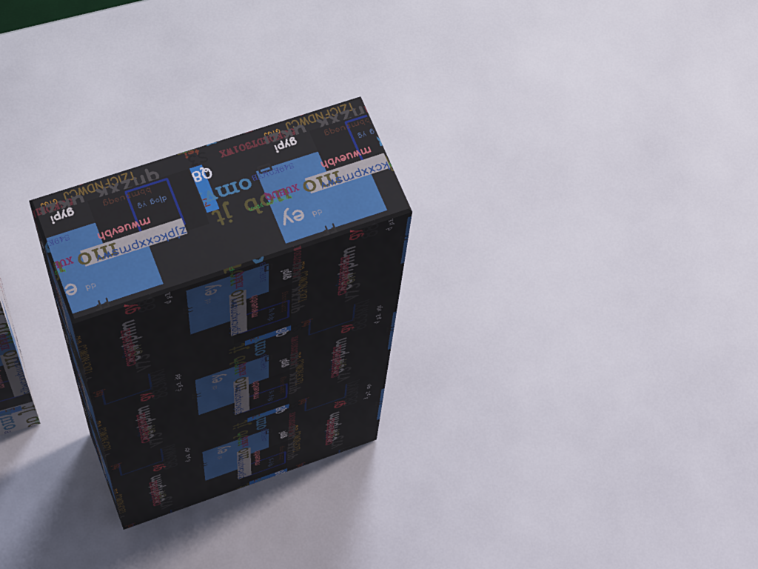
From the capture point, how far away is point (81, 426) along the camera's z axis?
1.930ft

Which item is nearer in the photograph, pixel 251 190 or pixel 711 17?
pixel 251 190

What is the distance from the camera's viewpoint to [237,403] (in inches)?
20.20

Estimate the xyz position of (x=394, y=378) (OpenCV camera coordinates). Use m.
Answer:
(0.005, 0.031, 0.601)

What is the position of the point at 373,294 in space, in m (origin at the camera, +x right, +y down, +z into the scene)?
(-0.001, 0.003, 0.480)

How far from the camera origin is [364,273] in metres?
0.47

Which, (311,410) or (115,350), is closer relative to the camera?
(115,350)

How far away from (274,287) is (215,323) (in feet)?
0.06

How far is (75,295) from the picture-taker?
0.43 metres

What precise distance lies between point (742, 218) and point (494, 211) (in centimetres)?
8.8

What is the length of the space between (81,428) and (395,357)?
4.20 inches

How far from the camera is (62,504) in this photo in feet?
1.89

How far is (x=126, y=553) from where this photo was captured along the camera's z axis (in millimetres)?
571

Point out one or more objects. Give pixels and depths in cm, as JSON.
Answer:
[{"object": "box", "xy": [230, 305], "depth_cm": 45.1}]

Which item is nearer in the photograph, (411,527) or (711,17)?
(411,527)

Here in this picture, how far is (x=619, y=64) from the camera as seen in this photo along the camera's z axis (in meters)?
0.66

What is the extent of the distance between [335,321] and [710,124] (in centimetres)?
22.0

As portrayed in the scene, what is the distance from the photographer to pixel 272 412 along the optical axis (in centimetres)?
53.0
